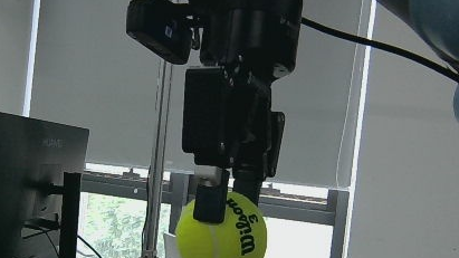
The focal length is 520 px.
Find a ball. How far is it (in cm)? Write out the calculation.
Location: (223, 251)
Endpoints: (178, 250), (266, 228)
Apparent size = sqrt((266 - 178)^2 + (250 - 228)^2) = 91 px
Physical size: about 6.5 cm
Depth = focal length * physical size / apparent size = 520 * 6.5 / 91 = 37.1 cm
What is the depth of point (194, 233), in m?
0.365
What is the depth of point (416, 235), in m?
2.234
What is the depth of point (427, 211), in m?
2.219
